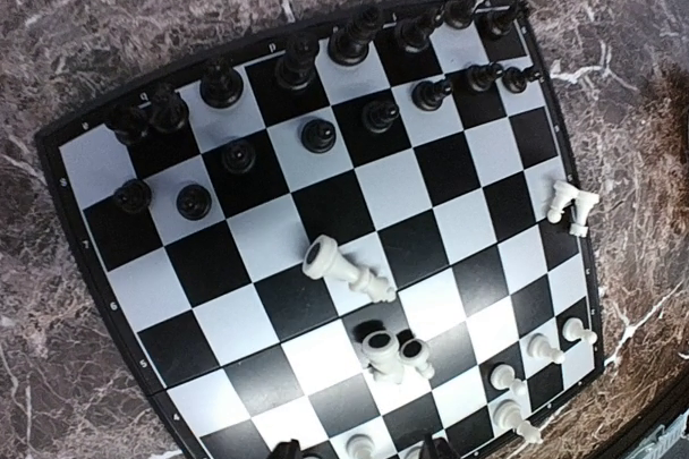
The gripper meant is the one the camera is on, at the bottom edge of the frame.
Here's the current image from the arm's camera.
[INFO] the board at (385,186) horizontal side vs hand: right
